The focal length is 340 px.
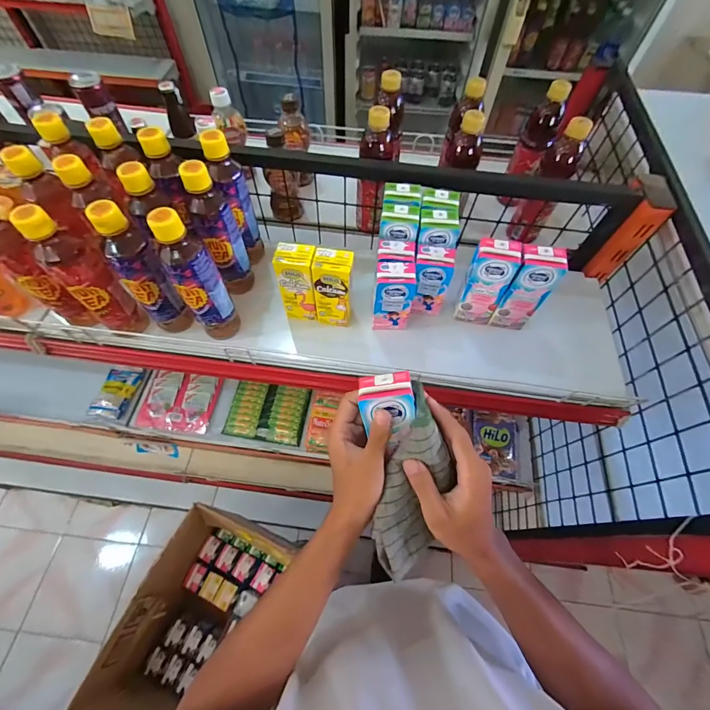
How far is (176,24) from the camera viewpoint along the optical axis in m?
1.843

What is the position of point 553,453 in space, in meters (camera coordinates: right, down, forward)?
(0.425, 0.209, 0.734)

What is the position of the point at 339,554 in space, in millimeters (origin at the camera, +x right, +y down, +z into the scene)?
(-16, 199, 342)

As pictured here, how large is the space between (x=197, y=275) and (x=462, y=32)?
1.541 metres

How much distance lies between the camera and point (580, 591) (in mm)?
1313

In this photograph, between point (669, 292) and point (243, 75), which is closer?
point (669, 292)

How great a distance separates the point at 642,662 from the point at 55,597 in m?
2.075

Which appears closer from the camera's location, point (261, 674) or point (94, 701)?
point (261, 674)

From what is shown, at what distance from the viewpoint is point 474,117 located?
46.9cm

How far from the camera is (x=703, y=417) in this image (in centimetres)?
41.6

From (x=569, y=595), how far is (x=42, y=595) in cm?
193.5

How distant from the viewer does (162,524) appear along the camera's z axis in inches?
55.25

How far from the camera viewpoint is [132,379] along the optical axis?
786 millimetres

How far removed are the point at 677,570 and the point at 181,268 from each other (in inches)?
25.84

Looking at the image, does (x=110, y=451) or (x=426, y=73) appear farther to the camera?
(x=426, y=73)

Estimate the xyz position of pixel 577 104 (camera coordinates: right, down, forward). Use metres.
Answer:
(0.484, -0.544, 0.746)

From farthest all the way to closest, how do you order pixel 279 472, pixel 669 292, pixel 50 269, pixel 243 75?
pixel 243 75 → pixel 279 472 → pixel 669 292 → pixel 50 269

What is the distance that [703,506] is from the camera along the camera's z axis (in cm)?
40.1

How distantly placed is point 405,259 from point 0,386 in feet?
3.712

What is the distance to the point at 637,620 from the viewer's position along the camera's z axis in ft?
4.032

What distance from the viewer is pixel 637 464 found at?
508mm

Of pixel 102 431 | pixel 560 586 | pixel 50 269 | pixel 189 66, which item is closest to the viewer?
pixel 50 269

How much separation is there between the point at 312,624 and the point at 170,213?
446mm
